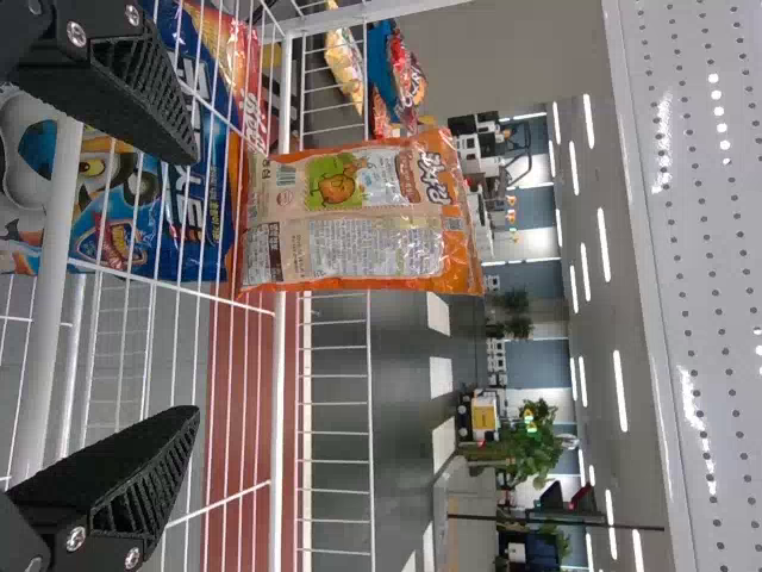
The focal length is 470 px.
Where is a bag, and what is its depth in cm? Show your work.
Position in the image: (363, 213)
Edge pixels: (245, 208), (467, 210)
Apparent size = sqrt((467 - 245)^2 + (210 - 208)^2) = 222 px
True size ≈ 20.3 cm
Depth = focal length * true size / apparent size = 470 * 20.3 / 222 = 43.0 cm
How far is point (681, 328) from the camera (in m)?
0.373
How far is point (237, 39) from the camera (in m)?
0.467
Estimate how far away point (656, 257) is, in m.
0.389
